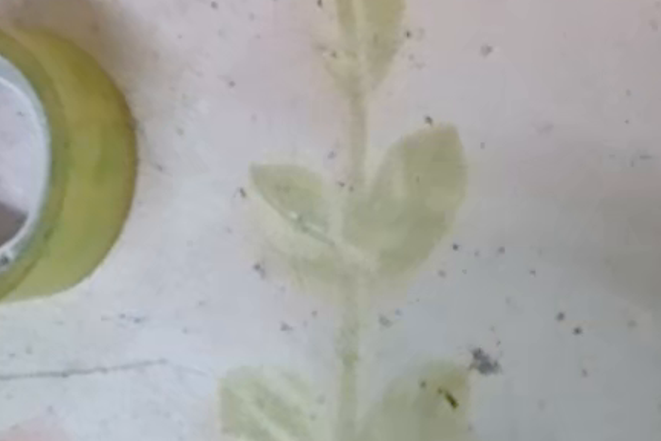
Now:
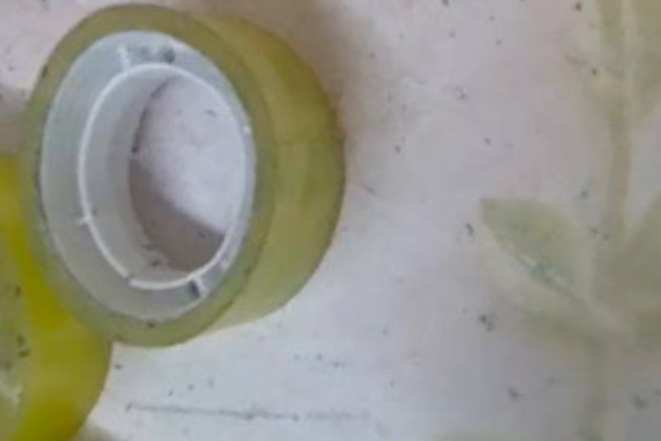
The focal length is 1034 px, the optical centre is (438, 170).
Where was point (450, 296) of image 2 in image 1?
[229, 251]
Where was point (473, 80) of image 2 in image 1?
[239, 68]
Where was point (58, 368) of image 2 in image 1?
out of view
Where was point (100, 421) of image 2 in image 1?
out of view
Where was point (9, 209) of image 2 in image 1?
out of view
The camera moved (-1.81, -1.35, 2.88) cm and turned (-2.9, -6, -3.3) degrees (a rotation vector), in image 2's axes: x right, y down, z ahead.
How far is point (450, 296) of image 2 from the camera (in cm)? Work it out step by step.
In image 1: (229, 251)
Lens distortion: small, but non-square pixels can throw off triangulation
Depth ≈ 13.9 cm
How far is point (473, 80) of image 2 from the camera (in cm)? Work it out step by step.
In image 1: (239, 68)
Lens distortion: small, but non-square pixels can throw off triangulation
Depth ≈ 13.8 cm
